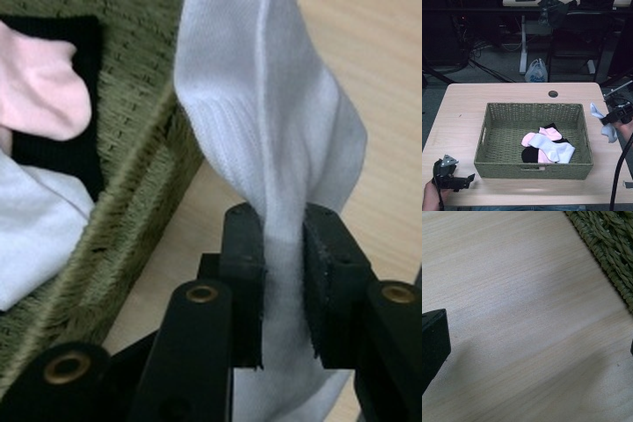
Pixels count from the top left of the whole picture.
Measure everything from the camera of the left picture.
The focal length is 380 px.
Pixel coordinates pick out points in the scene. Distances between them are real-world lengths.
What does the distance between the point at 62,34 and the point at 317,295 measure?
25.2cm

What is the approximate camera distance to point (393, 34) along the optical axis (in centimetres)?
26.3

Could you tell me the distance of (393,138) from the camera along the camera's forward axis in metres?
0.257

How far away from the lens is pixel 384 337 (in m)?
0.061

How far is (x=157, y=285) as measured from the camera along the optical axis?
25.9 centimetres

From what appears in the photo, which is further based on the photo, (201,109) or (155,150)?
(155,150)

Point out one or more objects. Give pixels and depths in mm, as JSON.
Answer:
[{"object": "sock", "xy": [271, 132], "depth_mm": 90}]

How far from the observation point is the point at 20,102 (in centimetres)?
25.1

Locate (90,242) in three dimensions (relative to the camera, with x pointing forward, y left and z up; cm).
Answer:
(14.3, 4.3, -1.1)

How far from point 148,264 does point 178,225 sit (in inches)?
1.28

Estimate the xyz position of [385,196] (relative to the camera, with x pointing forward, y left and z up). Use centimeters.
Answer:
(25.4, -12.1, 1.0)

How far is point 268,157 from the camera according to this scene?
0.090m

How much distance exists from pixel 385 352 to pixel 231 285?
31mm

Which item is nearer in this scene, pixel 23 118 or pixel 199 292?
pixel 199 292

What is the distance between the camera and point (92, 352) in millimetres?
63

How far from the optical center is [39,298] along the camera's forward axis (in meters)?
0.257

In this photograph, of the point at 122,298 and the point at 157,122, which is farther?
the point at 122,298
